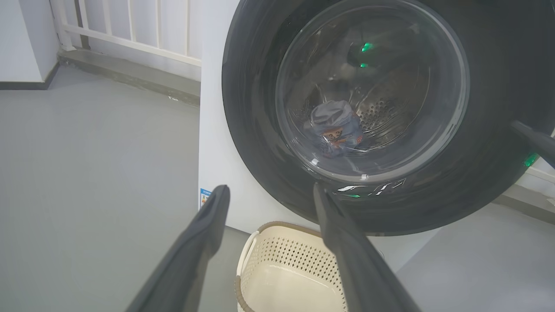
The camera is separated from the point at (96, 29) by 127 centimetres.
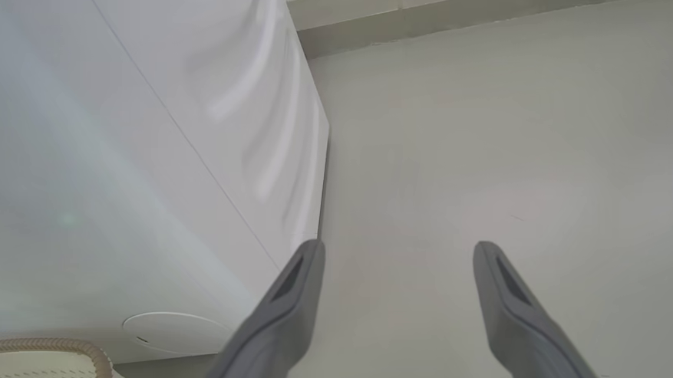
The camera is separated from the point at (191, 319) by 40 centimetres.
